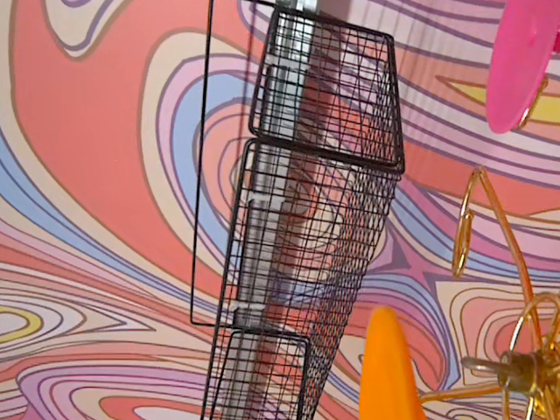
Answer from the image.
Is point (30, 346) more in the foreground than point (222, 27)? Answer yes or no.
no
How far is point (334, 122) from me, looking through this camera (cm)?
Depth: 54.2cm.
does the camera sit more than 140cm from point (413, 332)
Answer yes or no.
no
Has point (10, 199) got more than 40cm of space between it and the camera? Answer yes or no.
yes
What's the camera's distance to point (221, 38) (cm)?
Approximately 51.6cm.
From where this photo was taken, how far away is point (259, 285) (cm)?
62.9cm or so.
